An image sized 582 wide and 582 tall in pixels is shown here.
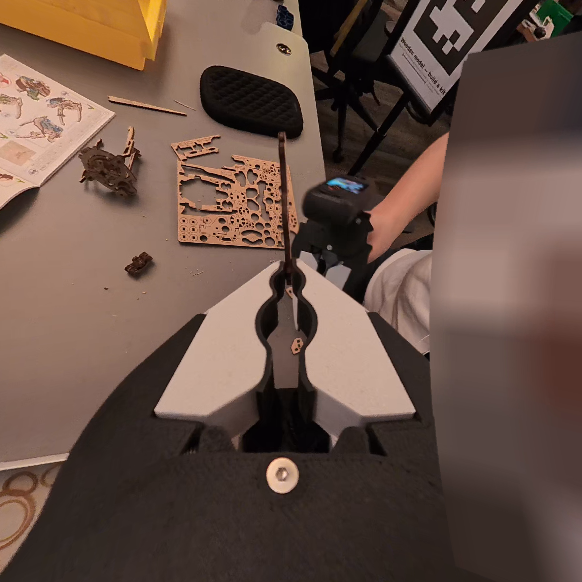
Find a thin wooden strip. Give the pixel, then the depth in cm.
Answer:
(145,105), 40.3 cm

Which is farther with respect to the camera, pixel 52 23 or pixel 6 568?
pixel 52 23

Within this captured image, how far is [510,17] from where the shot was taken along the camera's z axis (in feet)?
1.639

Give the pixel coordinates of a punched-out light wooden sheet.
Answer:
(233, 201)

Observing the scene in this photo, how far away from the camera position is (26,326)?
0.271m

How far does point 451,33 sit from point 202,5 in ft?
1.735

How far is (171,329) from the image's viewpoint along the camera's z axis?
321mm

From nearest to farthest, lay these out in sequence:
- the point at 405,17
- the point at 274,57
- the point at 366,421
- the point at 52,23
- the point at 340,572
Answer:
the point at 340,572, the point at 366,421, the point at 52,23, the point at 274,57, the point at 405,17

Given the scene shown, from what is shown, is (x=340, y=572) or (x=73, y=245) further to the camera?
(x=73, y=245)

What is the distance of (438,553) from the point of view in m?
0.042

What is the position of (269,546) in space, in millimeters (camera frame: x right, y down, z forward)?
(-3, 40, 43)

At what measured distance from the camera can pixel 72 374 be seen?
273 millimetres

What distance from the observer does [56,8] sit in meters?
0.345

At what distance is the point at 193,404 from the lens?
67 mm

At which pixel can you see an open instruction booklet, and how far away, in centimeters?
(20, 131), 32.6 centimeters

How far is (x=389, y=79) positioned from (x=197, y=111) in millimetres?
1250

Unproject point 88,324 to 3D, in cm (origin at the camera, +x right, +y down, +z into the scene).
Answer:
(-21.7, 3.5, 29.1)

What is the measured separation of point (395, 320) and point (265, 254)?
22.8 centimetres

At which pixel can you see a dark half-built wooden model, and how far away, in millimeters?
(109, 170), 314 millimeters

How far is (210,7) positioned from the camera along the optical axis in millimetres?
540

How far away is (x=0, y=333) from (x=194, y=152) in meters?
0.322

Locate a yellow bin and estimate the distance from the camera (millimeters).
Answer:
(72, 8), 346 millimeters
